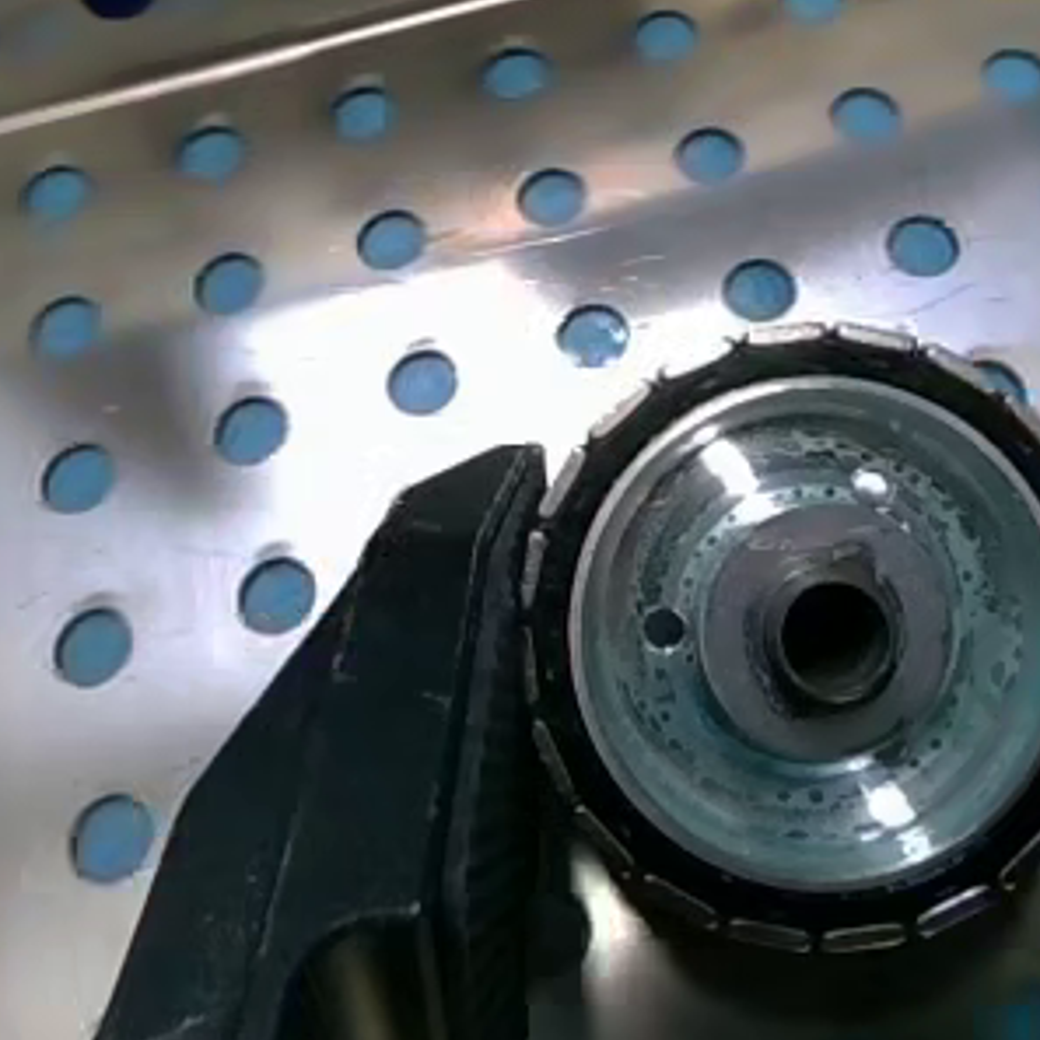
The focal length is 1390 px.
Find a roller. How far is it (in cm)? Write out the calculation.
Position in the image: (821, 632)
Endpoints: (822, 330), (822, 950)
Apparent size = 950 - 330 = 620 px
Physical size ≈ 3.6 cm
Distance from the camera = focal length * physical size / apparent size = 1390 * 3.6 / 620 = 8.1 cm
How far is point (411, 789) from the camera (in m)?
0.064
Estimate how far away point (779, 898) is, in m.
0.079
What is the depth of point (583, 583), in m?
0.084
